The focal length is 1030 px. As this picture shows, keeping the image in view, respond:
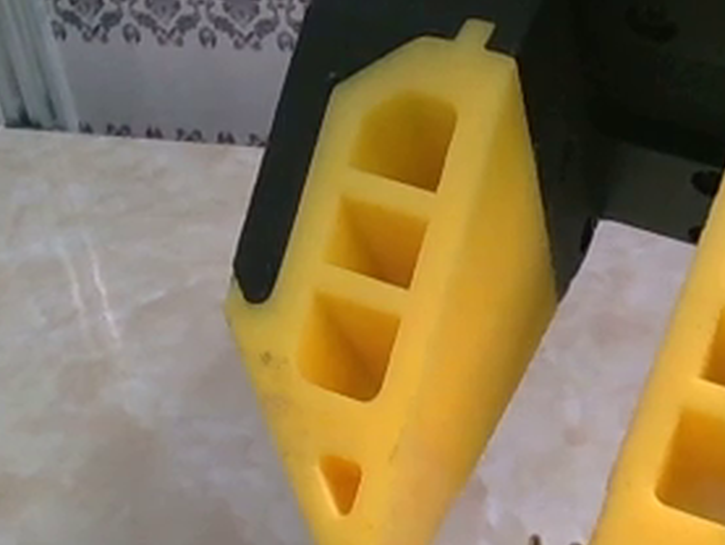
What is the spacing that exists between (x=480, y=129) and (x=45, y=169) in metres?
0.635

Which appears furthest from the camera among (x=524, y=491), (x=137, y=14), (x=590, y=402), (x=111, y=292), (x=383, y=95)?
(x=137, y=14)

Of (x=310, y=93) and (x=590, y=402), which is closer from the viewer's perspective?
(x=310, y=93)

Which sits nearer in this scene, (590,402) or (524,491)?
(524,491)

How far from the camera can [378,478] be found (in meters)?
0.110

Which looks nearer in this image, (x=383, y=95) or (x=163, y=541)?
(x=383, y=95)

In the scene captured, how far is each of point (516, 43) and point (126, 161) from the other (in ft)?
2.023

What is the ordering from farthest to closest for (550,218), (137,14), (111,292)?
(137,14), (111,292), (550,218)

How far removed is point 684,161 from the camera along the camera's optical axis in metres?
0.145

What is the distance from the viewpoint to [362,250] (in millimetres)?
123

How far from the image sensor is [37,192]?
0.678 metres

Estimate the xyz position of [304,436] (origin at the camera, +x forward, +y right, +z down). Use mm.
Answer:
(113, -6, 18)

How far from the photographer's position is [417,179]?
0.412 feet

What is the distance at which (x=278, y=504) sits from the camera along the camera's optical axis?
0.407 metres

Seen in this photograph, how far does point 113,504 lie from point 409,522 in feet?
1.060

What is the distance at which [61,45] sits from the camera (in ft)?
2.697

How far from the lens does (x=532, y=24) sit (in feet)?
0.381

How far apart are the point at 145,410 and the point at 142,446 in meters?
0.026

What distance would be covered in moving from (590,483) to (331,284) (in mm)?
304

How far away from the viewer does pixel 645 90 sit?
0.464 feet

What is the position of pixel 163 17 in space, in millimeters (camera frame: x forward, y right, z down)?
(779, -137, -179)

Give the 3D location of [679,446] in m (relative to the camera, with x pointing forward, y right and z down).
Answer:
(0.102, 0.032, 0.018)

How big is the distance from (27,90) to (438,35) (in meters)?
0.762
